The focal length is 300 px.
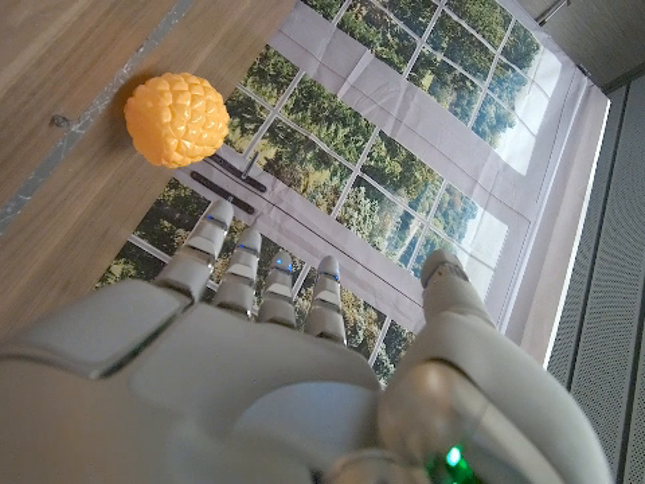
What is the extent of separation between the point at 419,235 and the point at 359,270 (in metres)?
0.17

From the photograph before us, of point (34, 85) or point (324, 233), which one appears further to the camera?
point (324, 233)

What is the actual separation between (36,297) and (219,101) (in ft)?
0.94

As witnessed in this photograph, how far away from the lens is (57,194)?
0.918ft

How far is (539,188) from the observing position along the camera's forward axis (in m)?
0.78

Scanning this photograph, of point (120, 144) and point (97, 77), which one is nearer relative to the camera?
point (97, 77)

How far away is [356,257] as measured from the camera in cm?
60.2

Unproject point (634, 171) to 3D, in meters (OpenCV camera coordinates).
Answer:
(1.545, -0.320, 1.465)

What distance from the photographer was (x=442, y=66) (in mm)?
759

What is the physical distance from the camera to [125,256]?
0.48 metres

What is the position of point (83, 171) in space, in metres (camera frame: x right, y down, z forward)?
(-0.234, -0.064, 0.300)

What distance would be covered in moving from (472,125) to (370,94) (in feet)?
0.91

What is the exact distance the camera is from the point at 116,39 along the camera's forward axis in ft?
0.83

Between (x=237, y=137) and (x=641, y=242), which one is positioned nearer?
(x=237, y=137)

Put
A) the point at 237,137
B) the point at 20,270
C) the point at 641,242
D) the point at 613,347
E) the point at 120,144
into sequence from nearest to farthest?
the point at 20,270
the point at 120,144
the point at 237,137
the point at 613,347
the point at 641,242

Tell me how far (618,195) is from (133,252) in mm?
2033

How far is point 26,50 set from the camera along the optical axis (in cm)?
19.0

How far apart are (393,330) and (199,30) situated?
1.793 ft

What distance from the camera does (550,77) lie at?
859mm

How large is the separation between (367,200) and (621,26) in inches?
82.02

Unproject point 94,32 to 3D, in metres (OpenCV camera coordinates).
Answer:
(-0.169, -0.143, 0.229)

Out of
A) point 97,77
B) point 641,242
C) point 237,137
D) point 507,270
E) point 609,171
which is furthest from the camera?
point 609,171

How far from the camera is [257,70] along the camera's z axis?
0.62 m
